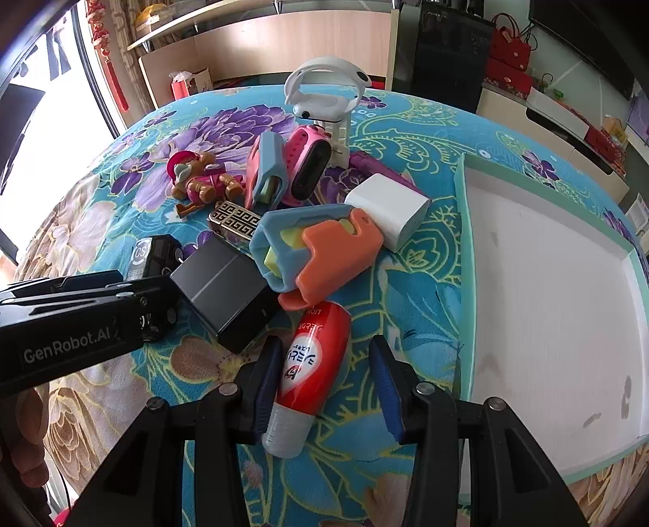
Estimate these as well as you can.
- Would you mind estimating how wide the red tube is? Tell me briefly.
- Around 2.2 cm, I'd say.
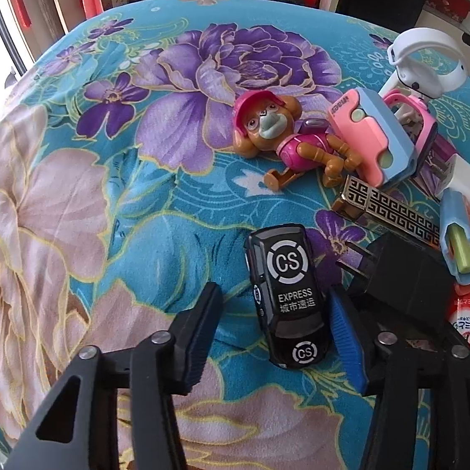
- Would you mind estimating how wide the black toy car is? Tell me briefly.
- Around 3.0 cm, I'd say.
